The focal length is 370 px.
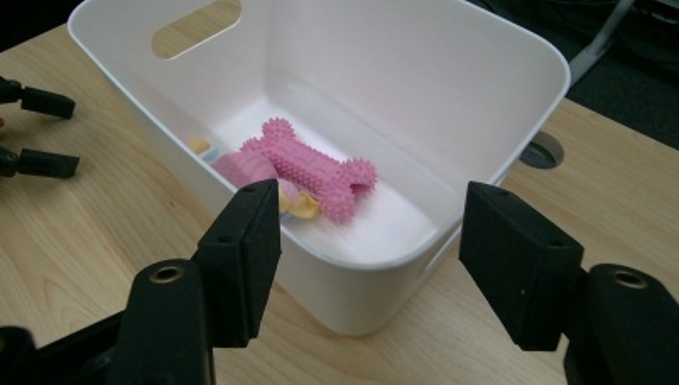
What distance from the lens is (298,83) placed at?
0.383 meters

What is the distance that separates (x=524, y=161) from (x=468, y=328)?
17.4cm

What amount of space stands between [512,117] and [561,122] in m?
0.171

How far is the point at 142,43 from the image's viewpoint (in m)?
0.271

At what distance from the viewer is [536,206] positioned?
31.5 cm

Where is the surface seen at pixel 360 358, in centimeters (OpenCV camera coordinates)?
(1.4, 11.4, 24.9)

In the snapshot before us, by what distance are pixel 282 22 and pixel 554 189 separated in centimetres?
28.9

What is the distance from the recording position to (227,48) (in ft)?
1.065

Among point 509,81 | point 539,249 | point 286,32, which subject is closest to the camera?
point 539,249

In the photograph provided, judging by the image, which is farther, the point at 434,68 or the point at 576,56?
the point at 576,56

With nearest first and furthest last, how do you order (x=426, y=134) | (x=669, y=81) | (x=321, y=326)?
(x=321, y=326) < (x=426, y=134) < (x=669, y=81)

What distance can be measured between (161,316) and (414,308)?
235 mm

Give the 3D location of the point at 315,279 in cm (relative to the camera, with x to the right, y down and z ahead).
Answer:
(-1.0, 3.7, 15.7)

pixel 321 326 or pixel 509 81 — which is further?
pixel 321 326

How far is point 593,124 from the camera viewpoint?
36.7 centimetres

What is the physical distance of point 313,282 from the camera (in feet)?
0.541

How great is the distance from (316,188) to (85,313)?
0.196m

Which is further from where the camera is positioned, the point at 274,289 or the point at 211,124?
the point at 211,124

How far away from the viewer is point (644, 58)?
1435mm

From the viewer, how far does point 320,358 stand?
0.250 meters

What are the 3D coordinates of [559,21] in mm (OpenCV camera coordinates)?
(947, -737, 1569)

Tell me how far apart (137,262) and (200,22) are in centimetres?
32.3

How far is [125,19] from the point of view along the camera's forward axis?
0.826 feet
